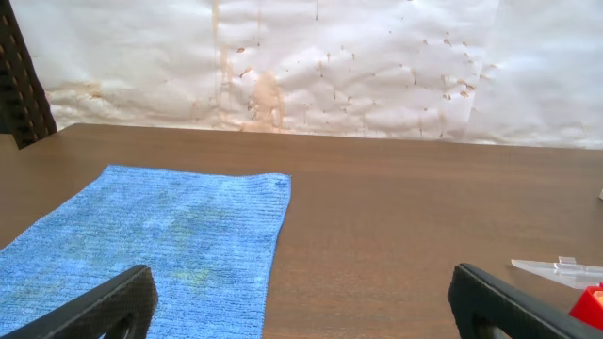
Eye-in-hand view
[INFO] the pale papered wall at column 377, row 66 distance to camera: 22.0 in
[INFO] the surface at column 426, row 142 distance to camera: 23.7 in
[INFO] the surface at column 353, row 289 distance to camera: 11.7 in
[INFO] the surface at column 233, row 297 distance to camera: 11.2 in
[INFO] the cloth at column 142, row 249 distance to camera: 13.2 in
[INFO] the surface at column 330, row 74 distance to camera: 22.5 in
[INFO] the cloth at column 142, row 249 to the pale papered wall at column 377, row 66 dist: 18.8 in
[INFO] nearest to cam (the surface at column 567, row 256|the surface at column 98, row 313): the surface at column 98, row 313
